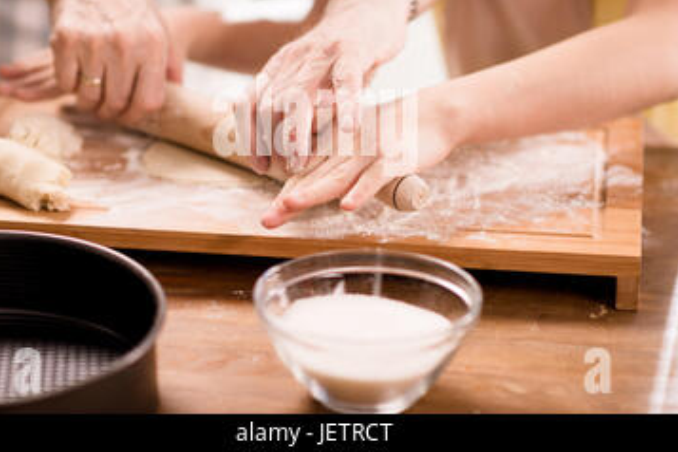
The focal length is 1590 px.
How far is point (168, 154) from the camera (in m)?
1.296
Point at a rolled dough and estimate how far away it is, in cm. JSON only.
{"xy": [0, 171], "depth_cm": 119.2}
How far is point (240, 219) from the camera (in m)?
1.168
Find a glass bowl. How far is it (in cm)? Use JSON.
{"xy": [367, 323], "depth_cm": 100.2}
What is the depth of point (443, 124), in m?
1.221
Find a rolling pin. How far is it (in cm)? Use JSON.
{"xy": [207, 122], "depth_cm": 128.8}
